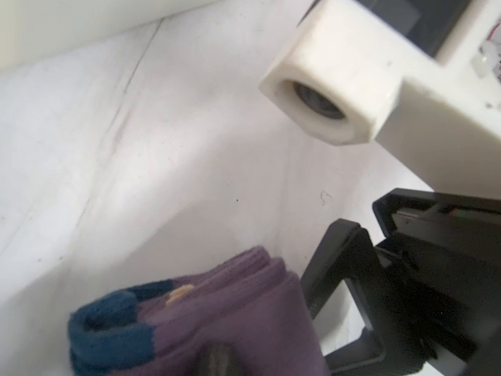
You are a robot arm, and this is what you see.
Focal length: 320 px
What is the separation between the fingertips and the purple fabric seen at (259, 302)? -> 0.022 m
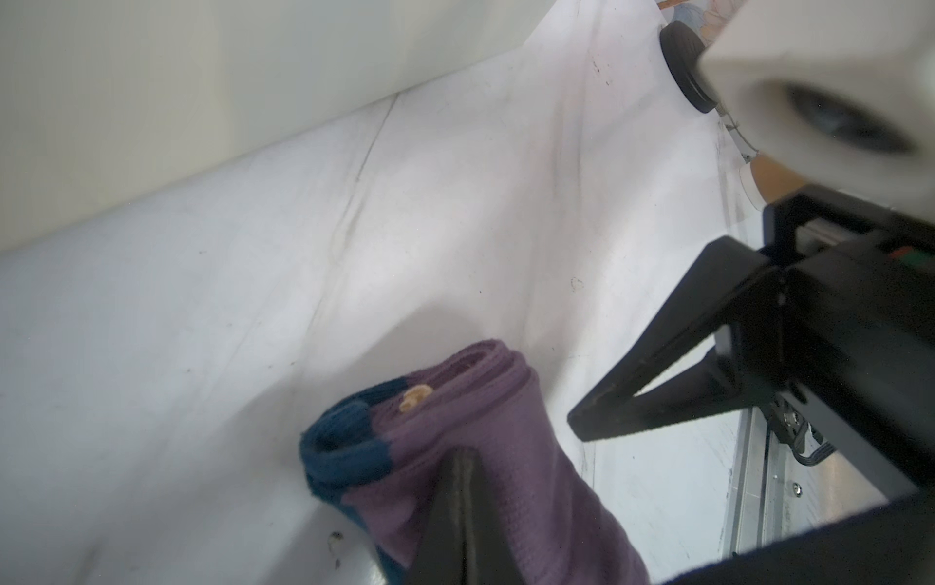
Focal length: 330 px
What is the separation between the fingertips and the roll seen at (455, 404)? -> 0.019 m
